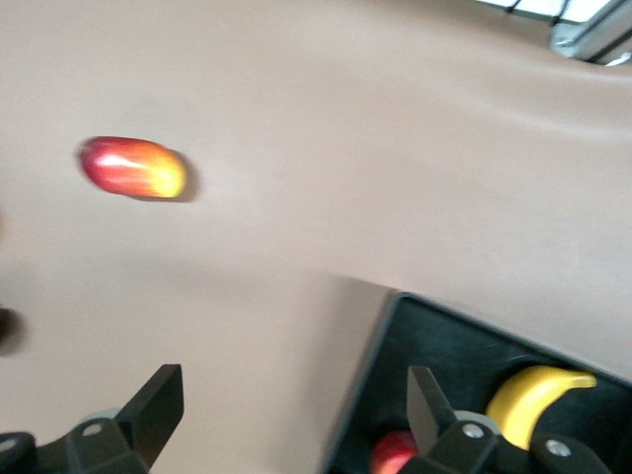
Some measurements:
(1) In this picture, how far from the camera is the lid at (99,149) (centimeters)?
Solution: Not visible
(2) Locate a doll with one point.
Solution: Doll not found
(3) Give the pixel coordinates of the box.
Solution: (464,355)
